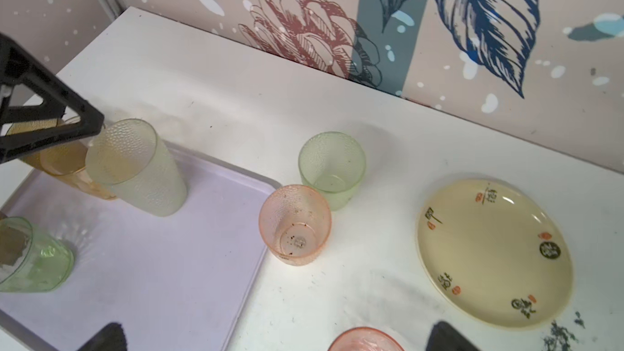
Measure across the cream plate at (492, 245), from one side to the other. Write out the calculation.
Actual span: about 14.7 cm
Edges: (450, 300), (541, 209)
Span in the image = sqrt((541 - 450)^2 + (300 - 209)^2) = 129 px
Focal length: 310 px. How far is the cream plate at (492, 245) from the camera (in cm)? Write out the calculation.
Depth = focal length * actual span / span in the image = 310 * 14.7 / 129 = 35.3 cm
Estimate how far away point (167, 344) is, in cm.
33.5
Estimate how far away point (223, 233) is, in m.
0.389
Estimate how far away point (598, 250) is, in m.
0.331
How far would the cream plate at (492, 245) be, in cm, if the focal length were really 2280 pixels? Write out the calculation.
Depth = focal length * actual span / span in the image = 2280 * 14.7 / 129 = 259.8 cm
